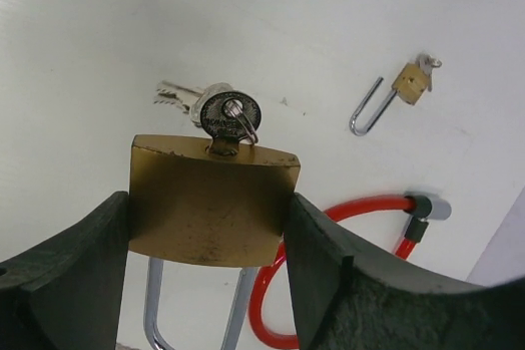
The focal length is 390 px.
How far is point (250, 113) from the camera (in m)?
0.13
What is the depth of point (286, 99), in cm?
31.0
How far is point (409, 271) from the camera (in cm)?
7.7
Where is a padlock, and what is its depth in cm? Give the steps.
Pixel: (412, 82)
Edges: (400, 97), (422, 69)
Apparent size = √((422 − 400)² + (97 − 69)²) = 36 px
True size ≈ 3.1 cm
Distance from the camera = focal length × true size ÷ apparent size = 390 × 3.1 ÷ 36 = 33.6 cm
